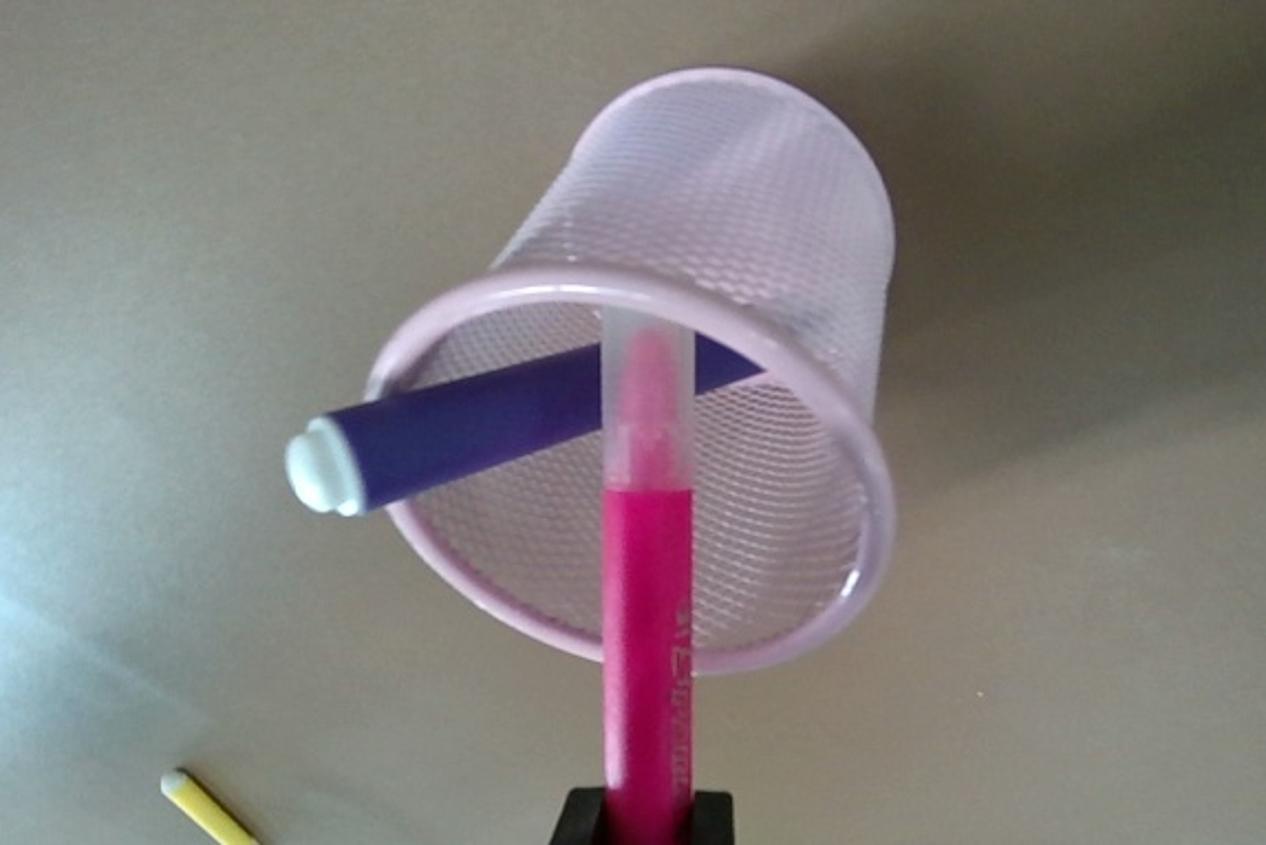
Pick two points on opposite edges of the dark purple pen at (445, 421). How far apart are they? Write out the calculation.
Physical span ≈ 1.4 cm
Opposite edges: (435, 387), (462, 476)
Span in pixels = √((462 − 435)² + (476 − 387)²) = 93 px
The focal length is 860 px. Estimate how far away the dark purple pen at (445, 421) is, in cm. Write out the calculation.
Depth = focal length × physical span ÷ span in pixels = 860 × 1.4 ÷ 93 = 12.9 cm
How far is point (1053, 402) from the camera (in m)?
0.223
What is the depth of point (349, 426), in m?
0.123
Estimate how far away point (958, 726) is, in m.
0.334
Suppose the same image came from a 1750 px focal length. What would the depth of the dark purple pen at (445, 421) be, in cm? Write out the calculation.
Depth = focal length × physical span ÷ span in pixels = 1750 × 1.4 ÷ 93 = 26.3 cm
